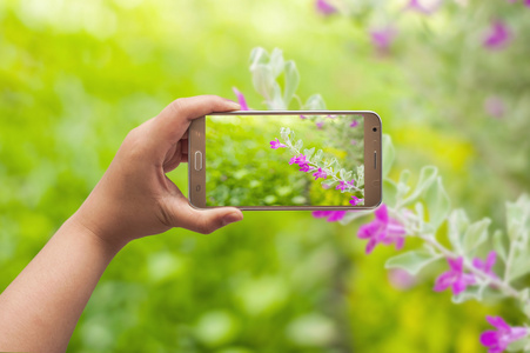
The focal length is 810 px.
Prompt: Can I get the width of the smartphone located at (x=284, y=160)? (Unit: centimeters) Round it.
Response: About 8 cm, judging by the image.

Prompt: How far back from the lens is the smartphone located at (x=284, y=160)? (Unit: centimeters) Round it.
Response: It's 63 cm away.

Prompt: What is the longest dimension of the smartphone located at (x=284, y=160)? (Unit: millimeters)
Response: 150 mm end to end.

